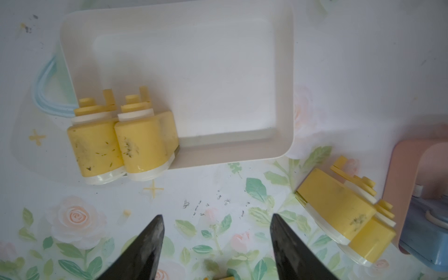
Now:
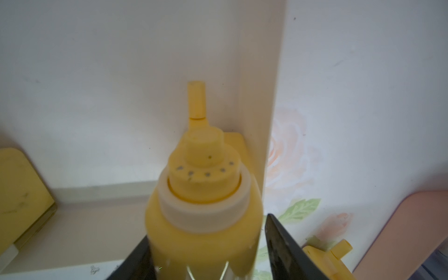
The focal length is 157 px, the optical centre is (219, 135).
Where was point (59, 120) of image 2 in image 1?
[192, 98]
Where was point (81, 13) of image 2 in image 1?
[211, 51]
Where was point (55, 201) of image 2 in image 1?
[178, 146]
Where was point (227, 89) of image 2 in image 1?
[268, 78]
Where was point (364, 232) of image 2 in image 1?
[373, 179]
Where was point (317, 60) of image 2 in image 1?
[311, 60]
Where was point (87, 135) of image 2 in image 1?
[202, 105]
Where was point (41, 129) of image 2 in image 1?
[183, 103]
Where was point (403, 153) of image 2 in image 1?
[378, 110]
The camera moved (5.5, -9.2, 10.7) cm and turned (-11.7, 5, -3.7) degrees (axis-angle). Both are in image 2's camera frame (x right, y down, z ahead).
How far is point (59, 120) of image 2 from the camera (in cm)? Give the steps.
In image 1: (192, 98)
Lens distortion: small
Without the rotation = (192, 98) rotated by (11.7, -5, 3.7) degrees = (179, 58)
Shift in x = 179 - 59 = 120 px
Pixels from centre = 179 - 219 = -40 px
Depth = (focal length * move right - pixels from centre * move ahead) / shift = (157 * 5.5 - (-40) * 10.7) / 120 = (863.5 - (-428)) / 120 = 1291.5 / 120 = 10.8 cm
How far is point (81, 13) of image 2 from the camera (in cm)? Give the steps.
In image 1: (211, 51)
Lens distortion: small, but non-square pixels can throw off triangulation
Depth by eye ~ 8.7 cm
